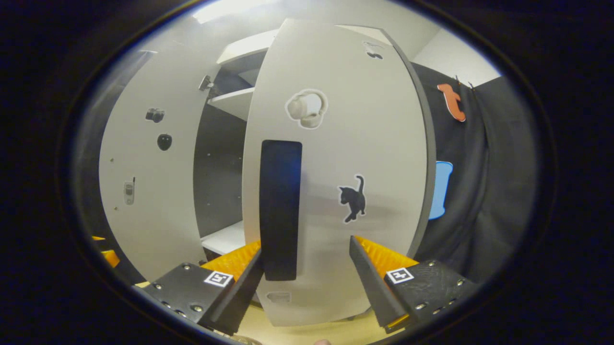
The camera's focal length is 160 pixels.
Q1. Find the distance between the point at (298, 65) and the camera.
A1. 138mm, roughly.

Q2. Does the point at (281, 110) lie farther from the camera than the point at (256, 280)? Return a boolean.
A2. True

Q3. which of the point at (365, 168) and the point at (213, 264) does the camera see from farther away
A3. The point at (365, 168) is more distant.

